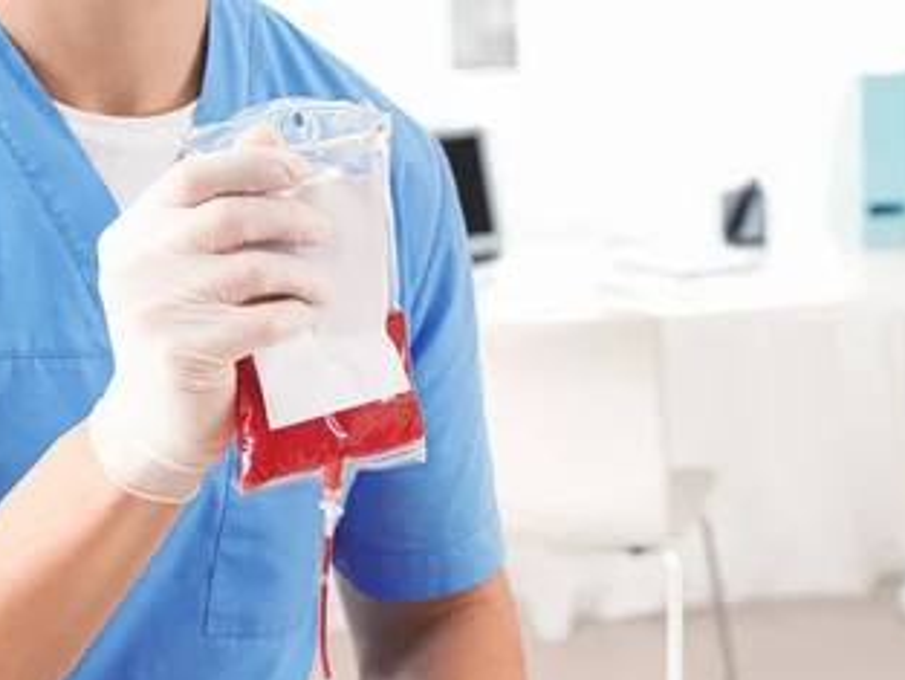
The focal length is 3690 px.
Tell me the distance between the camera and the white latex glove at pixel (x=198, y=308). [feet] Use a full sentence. The z-distance from the camera to the white latex glove at pixel (x=198, y=308) is 5.6 ft.
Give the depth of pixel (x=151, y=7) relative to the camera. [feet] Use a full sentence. From where the picture was taken, pixel (x=151, y=7) is about 6.1 ft away.
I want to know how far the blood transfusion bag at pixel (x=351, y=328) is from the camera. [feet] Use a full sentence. The blood transfusion bag at pixel (x=351, y=328) is at a depth of 5.7 ft.
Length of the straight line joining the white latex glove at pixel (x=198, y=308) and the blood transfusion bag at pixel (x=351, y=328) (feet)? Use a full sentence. The distance of the white latex glove at pixel (x=198, y=308) from the blood transfusion bag at pixel (x=351, y=328) is about 0.3 ft.
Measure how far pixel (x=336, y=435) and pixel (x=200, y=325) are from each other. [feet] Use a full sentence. In the real scene, pixel (x=336, y=435) and pixel (x=200, y=325) are separated by 0.3 ft, point to point.
